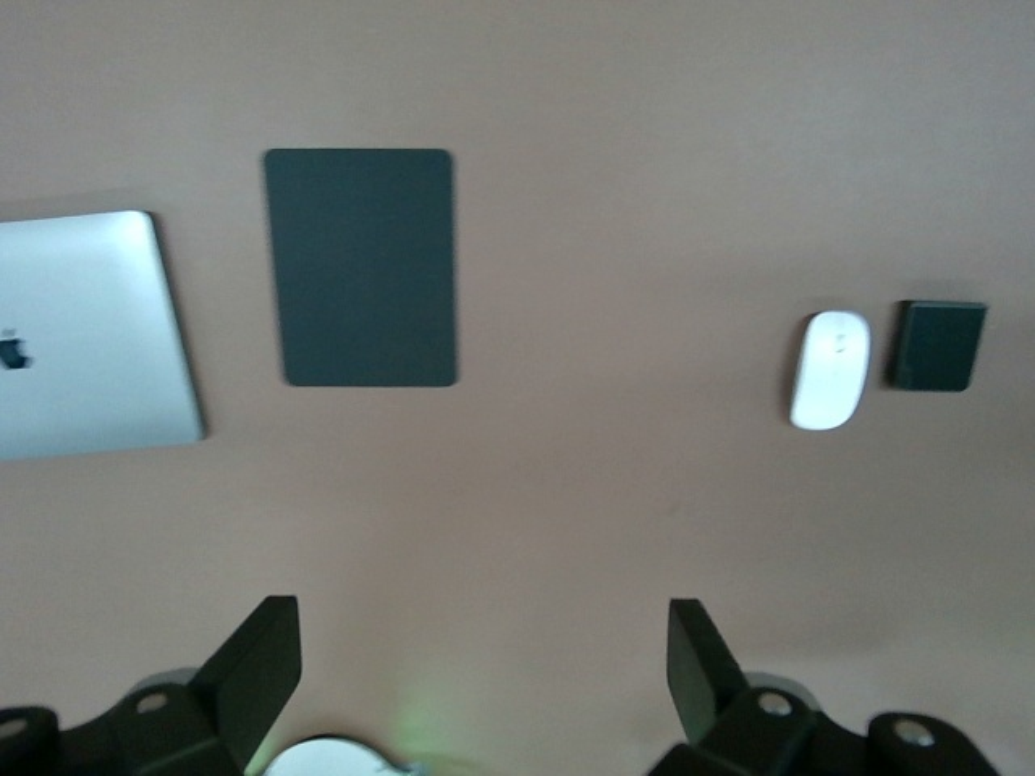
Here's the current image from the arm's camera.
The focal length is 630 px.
[request] If you cut out the silver laptop at <94, 379> and the white mouse at <835, 348> and pasted them in a row reversing their left-to-right order, which would be leftmost, the silver laptop at <94, 379> or the white mouse at <835, 348>?
[reply] the white mouse
[request] If the wrist camera rolled 180 degrees about its lens axis, on which side of the silver laptop at <94, 379> would the white mouse at <835, 348> appear, right or left?
[reply] left
